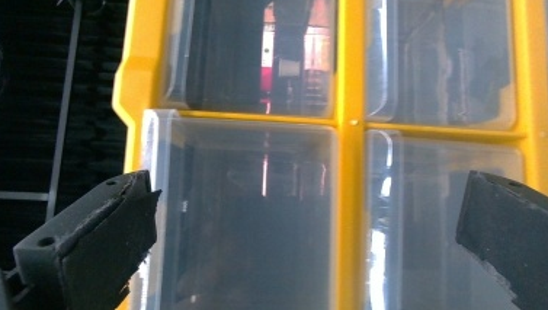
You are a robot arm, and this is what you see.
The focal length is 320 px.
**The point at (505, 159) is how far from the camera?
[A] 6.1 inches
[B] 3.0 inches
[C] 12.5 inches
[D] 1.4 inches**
A

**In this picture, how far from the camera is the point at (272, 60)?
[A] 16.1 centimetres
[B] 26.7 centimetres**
A

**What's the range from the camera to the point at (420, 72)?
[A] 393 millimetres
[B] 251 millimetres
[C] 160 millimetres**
C

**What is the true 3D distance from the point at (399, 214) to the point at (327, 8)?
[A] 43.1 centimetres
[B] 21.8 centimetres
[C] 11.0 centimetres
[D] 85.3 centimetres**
C

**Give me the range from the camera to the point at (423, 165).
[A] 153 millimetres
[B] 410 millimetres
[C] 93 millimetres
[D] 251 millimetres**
A

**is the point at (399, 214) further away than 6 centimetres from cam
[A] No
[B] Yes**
B

